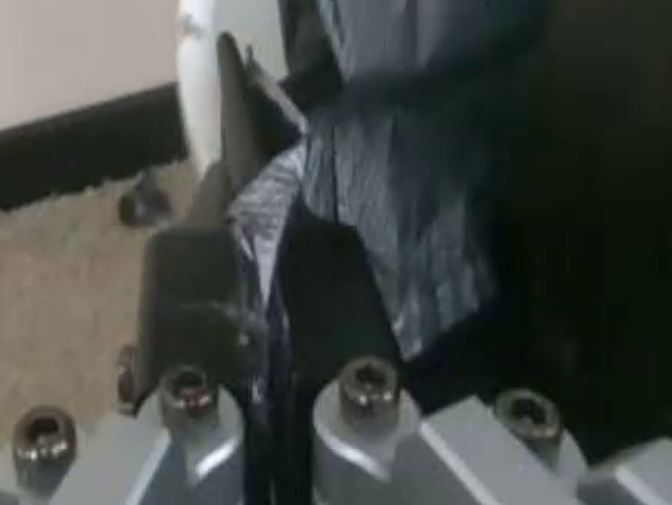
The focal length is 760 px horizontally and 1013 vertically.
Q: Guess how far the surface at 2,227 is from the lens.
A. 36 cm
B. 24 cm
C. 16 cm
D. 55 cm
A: D
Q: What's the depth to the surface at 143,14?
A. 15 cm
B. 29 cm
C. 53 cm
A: C
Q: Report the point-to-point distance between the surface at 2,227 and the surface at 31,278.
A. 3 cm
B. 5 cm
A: B
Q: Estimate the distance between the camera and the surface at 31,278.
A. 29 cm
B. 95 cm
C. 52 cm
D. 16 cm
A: C
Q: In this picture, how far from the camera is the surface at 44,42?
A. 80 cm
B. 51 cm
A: B
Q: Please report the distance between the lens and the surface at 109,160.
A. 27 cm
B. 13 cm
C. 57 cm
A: C
